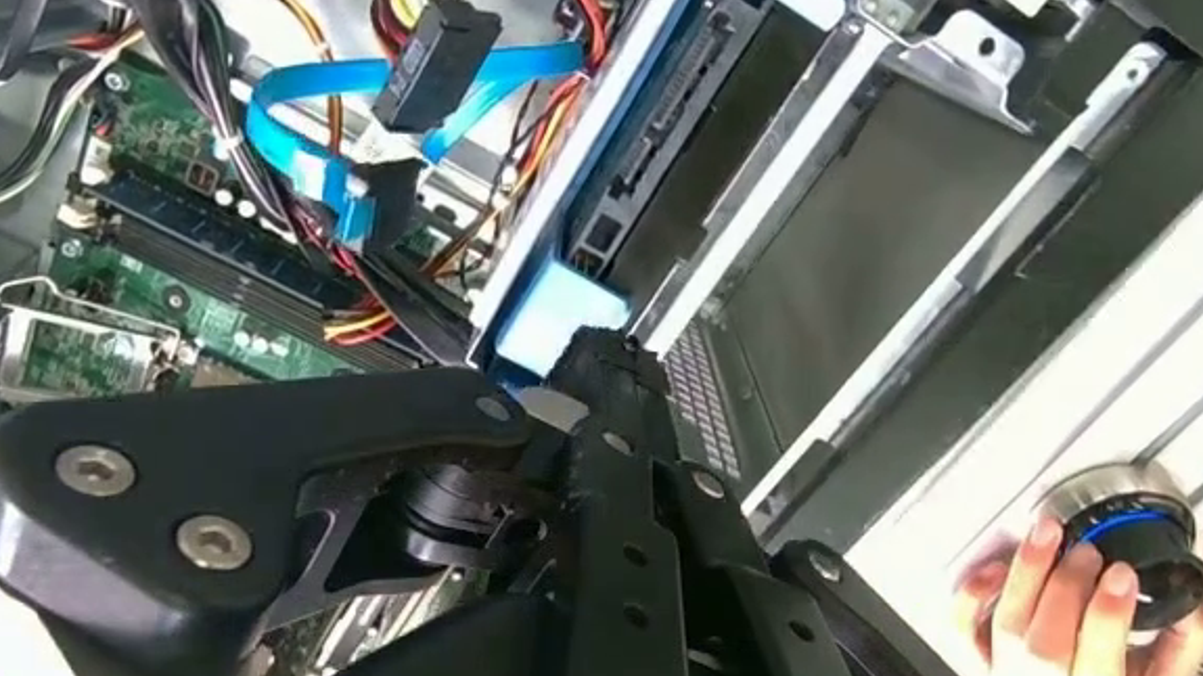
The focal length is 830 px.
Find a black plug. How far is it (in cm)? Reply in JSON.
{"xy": [442, 49], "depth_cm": 13.8}
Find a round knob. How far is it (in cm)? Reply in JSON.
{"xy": [1143, 541], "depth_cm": 37.0}
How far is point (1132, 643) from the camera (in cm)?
39.4
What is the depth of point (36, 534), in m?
0.064
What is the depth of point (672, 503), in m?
0.120
